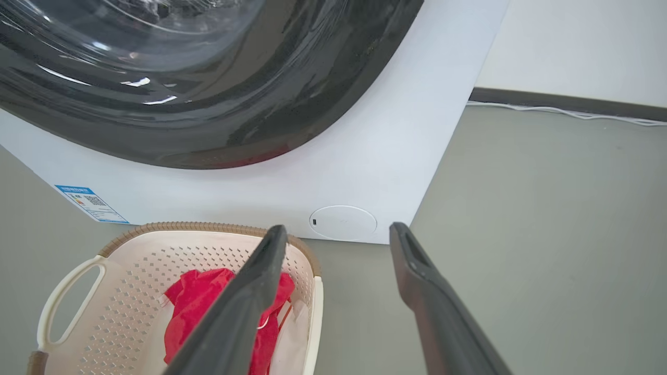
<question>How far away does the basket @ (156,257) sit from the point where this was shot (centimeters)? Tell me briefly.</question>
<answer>Relative to the camera, the basket @ (156,257) sits at a depth of 36.7 centimeters.</answer>
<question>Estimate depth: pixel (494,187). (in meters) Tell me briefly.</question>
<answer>Pixel (494,187) is at a depth of 0.544 meters.</answer>
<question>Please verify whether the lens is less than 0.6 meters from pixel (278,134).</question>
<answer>yep</answer>
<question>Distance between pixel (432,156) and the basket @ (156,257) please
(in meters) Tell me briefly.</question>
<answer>A straight line from pixel (432,156) to the basket @ (156,257) would be 0.401 meters long.</answer>
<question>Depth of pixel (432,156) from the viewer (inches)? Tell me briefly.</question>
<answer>Looking through the camera, pixel (432,156) is about 10.3 inches away.</answer>
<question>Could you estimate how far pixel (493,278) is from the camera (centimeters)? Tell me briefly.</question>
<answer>The estimated depth of pixel (493,278) from the camera is 41.7 centimeters.</answer>
